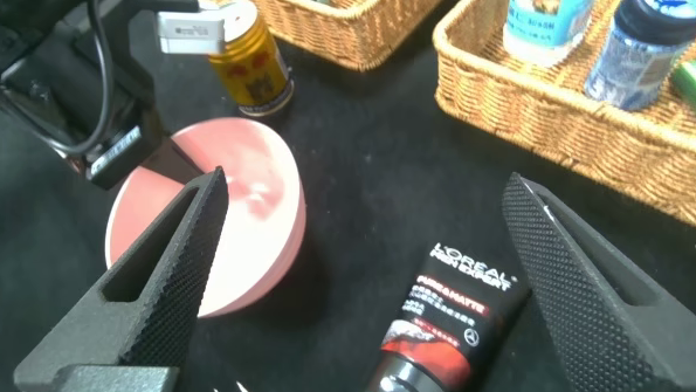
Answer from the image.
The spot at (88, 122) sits 0.23 m from the camera.
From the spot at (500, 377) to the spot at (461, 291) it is 0.06 m.
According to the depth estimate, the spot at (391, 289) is 0.28 m from the camera.
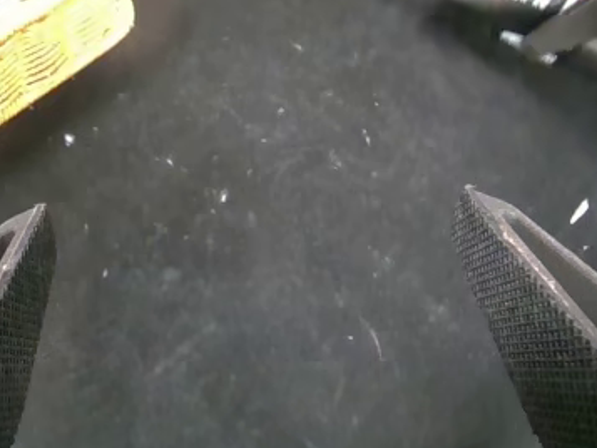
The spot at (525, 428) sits 0.31 m from the camera.
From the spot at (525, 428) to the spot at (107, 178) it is 0.26 m.
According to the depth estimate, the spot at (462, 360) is 0.31 m from the camera.
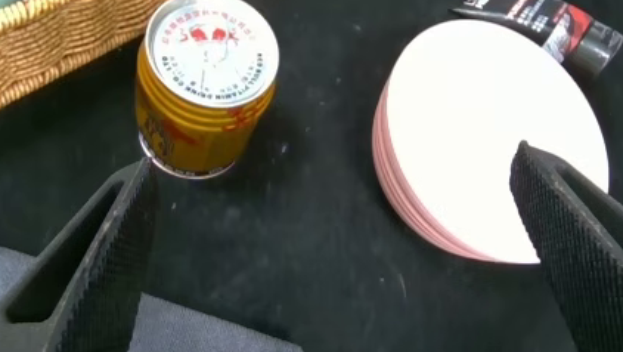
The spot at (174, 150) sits 0.24 m from the camera.
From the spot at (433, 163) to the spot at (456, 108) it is 0.04 m.
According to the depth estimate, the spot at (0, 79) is 0.24 m from the camera.
